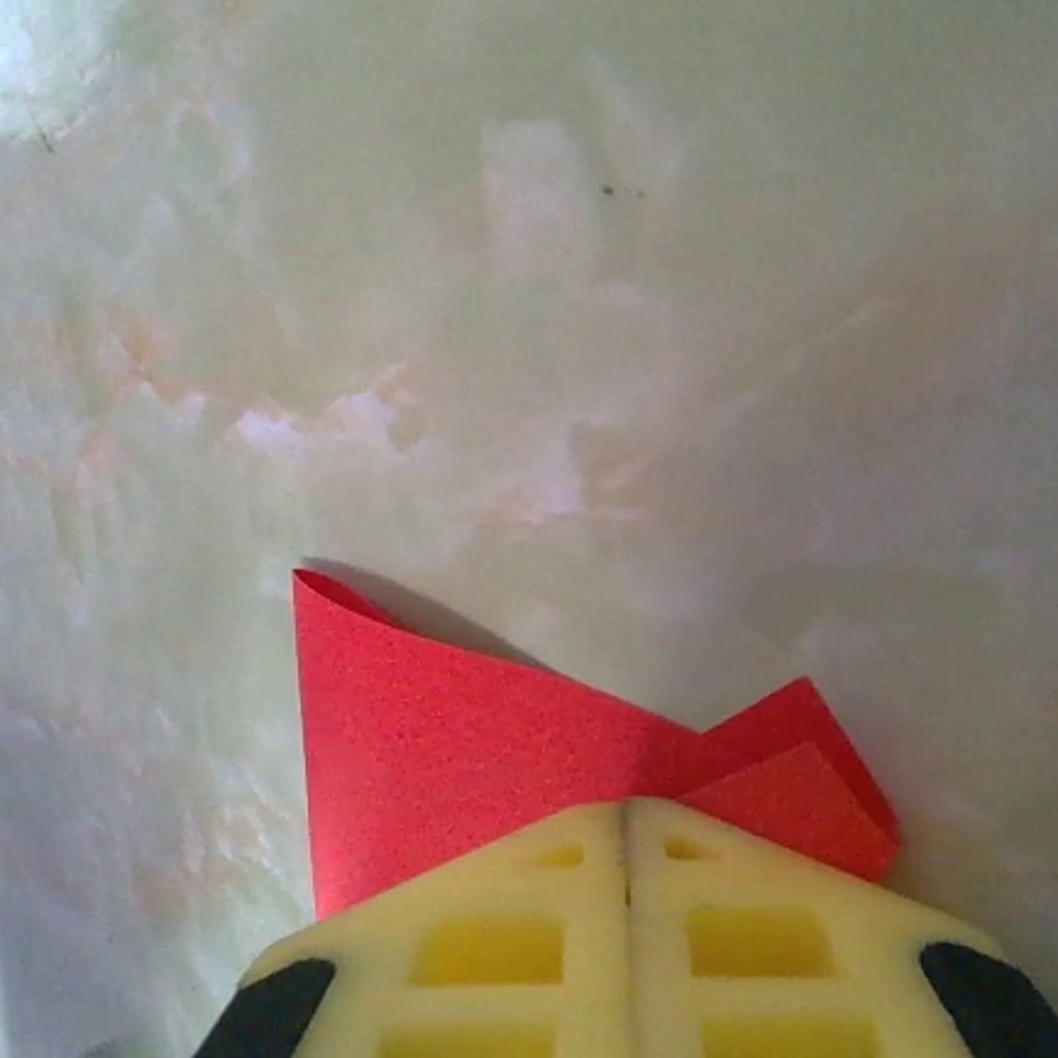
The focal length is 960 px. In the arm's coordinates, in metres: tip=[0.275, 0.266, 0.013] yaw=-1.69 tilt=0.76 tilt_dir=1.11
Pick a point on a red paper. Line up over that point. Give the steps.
Red paper: at (441, 746)
Where the gripper would land: (644, 833)
Gap right in the picture ≈ -0.027 m
Gap up in the picture ≈ 0.003 m
Picture right, in the arm's axes = (cos(yaw), sin(yaw)) = (cos(-1.69), sin(-1.69)) = (-0.119, -0.993)
Picture up, in the arm's axes = (-sin(yaw), cos(yaw)) = (0.993, -0.119)
Move = gap right × picture right + gap up × picture up = -0.027 × (-0.119, -0.993) + 0.003 × (0.993, -0.119) = (0.006, 0.026) m
Goal = tip + move = (0.275, 0.266) + (0.006, 0.026) = (0.281, 0.292) m
Distance to move = √(0.006² + 0.026²) = 0.027 m
Lined up already (within 0.02 m)? 0.027 ≥ 0.02, so no
